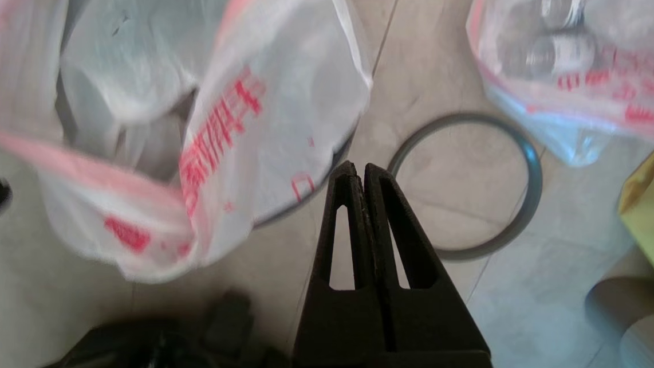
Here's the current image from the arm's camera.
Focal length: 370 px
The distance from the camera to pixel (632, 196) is 0.579 metres.
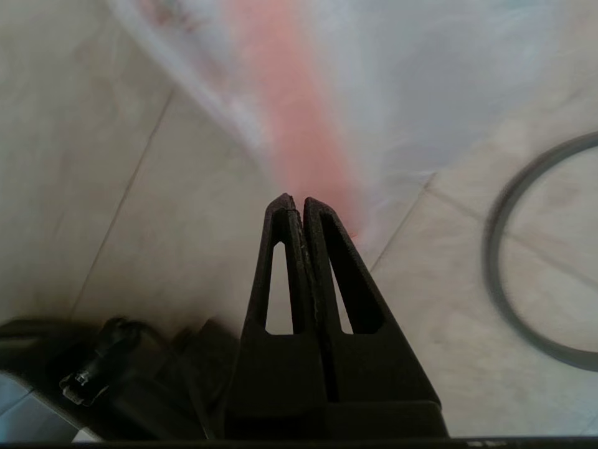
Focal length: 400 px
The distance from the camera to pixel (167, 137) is 0.472 metres.
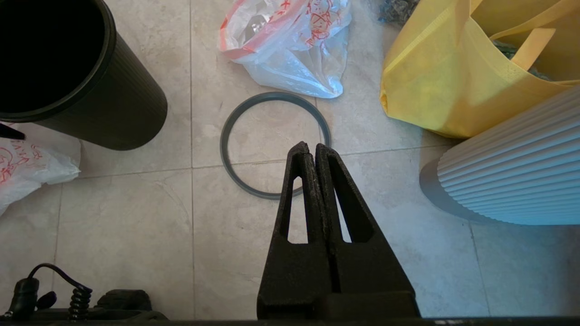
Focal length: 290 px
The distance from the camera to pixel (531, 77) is 0.371 metres.
